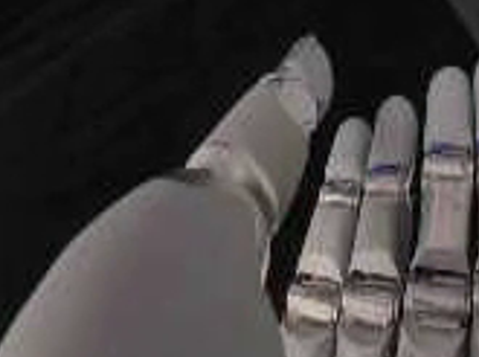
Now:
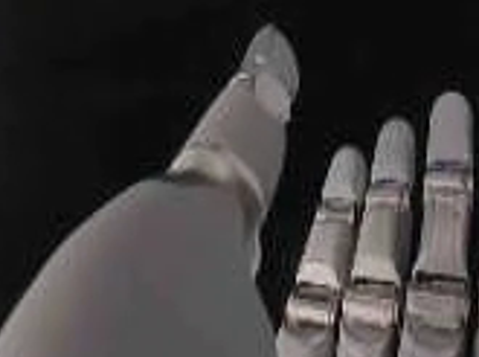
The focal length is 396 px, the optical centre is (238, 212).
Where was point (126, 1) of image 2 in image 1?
[96, 174]
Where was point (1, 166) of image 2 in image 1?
out of view
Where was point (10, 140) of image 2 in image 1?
out of view
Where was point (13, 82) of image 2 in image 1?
out of view
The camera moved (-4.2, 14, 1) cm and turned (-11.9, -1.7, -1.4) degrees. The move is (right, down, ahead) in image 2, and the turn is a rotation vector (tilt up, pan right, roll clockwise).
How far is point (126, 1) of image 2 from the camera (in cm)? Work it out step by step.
In image 1: (96, 174)
Lens distortion: too large to triangulate
Depth ≈ 89.8 cm
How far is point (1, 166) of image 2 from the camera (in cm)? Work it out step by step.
In image 1: out of view, so can't triangulate
Depth ≈ 99.9 cm
